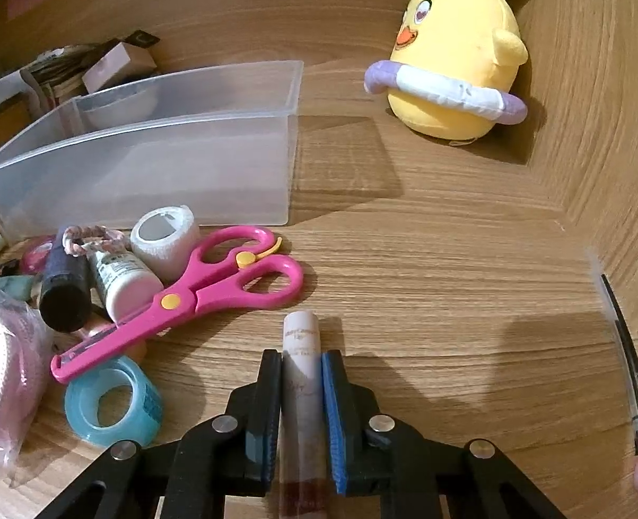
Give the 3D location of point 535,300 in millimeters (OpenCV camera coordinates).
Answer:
(124, 21, 156)

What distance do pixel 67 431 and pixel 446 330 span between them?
0.18m

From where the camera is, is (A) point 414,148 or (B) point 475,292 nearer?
(B) point 475,292

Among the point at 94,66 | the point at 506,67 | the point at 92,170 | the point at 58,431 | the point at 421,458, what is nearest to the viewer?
the point at 421,458

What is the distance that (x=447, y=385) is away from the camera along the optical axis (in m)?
0.12

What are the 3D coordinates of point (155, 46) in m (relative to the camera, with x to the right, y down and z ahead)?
(-0.210, -0.290, 0.330)

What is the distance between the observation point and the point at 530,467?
0.305 ft

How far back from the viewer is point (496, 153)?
29.6 cm

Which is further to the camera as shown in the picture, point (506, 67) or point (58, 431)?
point (506, 67)

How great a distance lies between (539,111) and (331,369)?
31.4 centimetres

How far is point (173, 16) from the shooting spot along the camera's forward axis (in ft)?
1.00

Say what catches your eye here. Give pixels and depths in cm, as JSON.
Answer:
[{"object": "white gauze roll", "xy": [163, 240], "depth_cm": 15.1}, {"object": "slim translucent tube", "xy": [302, 396], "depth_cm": 10.4}, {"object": "blue tape roll", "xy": [113, 408], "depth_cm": 10.9}, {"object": "dark bottle", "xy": [62, 288], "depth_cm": 10.7}, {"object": "pink scissors", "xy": [188, 299], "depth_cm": 13.3}]

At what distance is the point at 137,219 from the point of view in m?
0.19

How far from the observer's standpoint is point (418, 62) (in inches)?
9.34

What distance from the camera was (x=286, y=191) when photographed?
0.18 meters

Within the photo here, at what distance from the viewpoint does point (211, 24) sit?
32.1 cm

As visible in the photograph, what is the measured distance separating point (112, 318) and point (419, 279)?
15.2 centimetres

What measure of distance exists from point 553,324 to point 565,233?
0.10m
